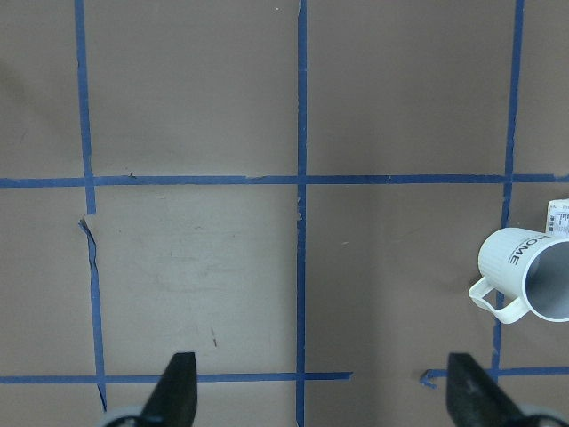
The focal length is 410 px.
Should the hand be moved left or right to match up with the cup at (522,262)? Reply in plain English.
Right, I think.
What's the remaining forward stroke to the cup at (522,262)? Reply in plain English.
About 24.4 cm, forward only.
